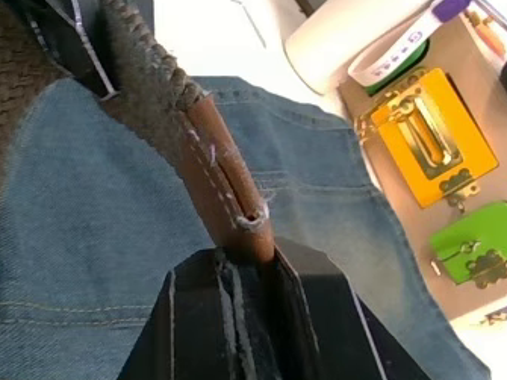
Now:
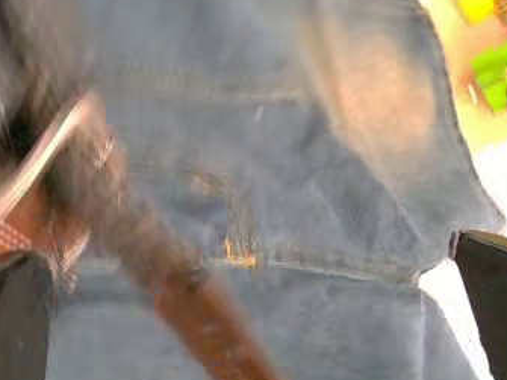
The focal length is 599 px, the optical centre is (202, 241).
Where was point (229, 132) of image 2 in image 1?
hidden
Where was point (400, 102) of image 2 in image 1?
[373, 282]
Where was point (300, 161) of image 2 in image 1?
hidden
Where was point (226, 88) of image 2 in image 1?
hidden
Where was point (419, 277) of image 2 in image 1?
out of view
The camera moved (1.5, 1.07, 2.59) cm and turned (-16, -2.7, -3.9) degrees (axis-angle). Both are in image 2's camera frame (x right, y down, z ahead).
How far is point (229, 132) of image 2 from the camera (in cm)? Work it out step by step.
Match in image 1: hidden, so can't triangulate
Depth ≈ 25.6 cm
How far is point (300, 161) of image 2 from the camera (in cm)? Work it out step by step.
Match in image 1: hidden, so can't triangulate
Depth ≈ 28.5 cm
